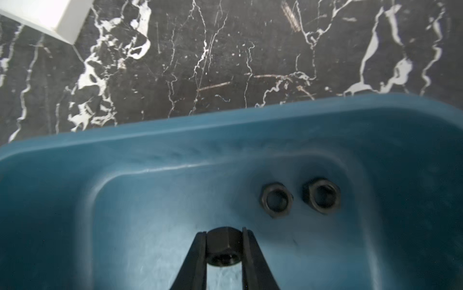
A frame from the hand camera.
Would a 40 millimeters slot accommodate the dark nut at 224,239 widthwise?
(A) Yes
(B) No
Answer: (A)
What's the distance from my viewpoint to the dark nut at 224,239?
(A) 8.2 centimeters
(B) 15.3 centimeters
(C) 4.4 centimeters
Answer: (A)
